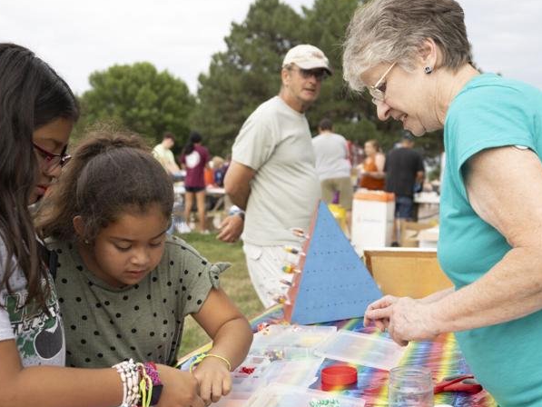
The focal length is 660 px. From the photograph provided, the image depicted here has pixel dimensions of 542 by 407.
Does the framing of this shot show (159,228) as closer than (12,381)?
No

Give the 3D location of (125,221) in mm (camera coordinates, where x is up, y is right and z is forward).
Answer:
(-40, -322, 1469)

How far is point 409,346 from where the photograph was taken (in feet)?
6.98

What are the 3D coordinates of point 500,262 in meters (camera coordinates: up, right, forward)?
(-0.10, 0.40, 1.13)

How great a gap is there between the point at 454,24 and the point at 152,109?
144 feet

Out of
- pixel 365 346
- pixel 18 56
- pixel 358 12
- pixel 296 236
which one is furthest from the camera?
pixel 296 236

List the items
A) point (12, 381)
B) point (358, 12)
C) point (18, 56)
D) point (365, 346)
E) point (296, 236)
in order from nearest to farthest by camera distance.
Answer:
point (12, 381), point (18, 56), point (358, 12), point (365, 346), point (296, 236)

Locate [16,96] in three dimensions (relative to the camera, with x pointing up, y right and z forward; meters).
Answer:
(0.19, -0.44, 1.17)

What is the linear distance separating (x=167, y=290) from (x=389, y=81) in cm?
76

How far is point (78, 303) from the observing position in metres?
1.63

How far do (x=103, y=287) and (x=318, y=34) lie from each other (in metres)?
24.3

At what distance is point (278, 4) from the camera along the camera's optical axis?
27.4 meters

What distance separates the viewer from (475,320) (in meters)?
1.19

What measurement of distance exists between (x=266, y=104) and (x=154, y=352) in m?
1.83

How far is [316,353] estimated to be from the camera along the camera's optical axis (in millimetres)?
1919

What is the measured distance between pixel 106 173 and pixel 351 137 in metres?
21.9

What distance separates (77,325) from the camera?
1628mm

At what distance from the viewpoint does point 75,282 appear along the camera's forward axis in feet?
5.32

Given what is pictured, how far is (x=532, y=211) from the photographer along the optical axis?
1.06 m

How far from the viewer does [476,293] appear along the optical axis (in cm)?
117

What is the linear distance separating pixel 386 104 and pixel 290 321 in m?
1.17

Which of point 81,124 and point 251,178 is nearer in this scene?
point 81,124

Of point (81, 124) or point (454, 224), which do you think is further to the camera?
point (81, 124)
